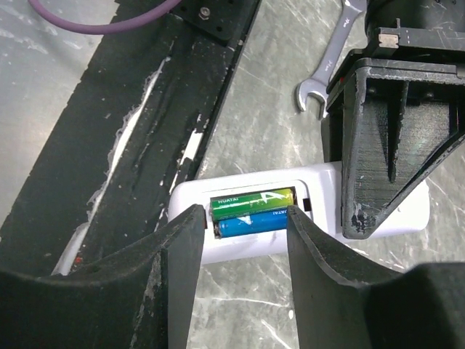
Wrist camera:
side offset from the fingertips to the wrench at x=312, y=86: Right by 7.2 centimetres.
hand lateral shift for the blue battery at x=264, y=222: Right by 1.0 centimetres.
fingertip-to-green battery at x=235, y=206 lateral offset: Left by 0.4 centimetres.
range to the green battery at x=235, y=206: 15.9 centimetres.
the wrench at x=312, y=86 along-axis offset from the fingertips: 23.4 centimetres.
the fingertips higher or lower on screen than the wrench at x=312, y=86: Lower.
